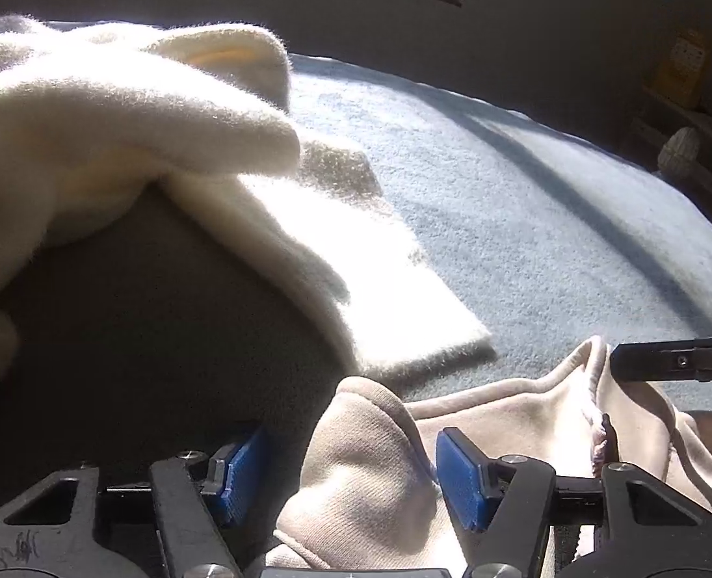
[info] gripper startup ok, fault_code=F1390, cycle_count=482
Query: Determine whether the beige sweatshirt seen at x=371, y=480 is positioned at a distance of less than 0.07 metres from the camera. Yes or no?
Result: no
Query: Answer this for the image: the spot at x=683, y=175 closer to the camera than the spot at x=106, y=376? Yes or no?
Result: no
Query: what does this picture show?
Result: a gripper with blue pads reaches toward a beige piece of fabric, with a fluffy cream one lying nearby on a pale blue surface.
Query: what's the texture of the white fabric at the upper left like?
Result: it looks soft and fuzzy, like fleece or plush.
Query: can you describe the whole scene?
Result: a fluffy cream fabric item and a smoother beige one lie on a pale blue, soft-looking surface. strong sunlight falls across part of it while the rest sits in deep shadow. black gripper fingers with blue pads show along the bottom, and the background is dark.
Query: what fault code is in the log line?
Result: the fault code is F1390.
